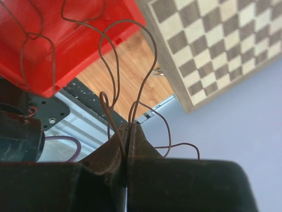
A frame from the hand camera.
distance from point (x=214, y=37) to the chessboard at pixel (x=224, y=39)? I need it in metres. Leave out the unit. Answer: 0.023
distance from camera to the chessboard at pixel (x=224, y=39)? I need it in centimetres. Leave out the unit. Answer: 32.4
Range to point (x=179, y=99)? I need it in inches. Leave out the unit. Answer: 15.5
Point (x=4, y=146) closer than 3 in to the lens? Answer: No.
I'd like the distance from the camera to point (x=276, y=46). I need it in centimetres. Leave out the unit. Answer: 38.7
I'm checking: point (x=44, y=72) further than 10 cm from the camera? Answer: Yes.
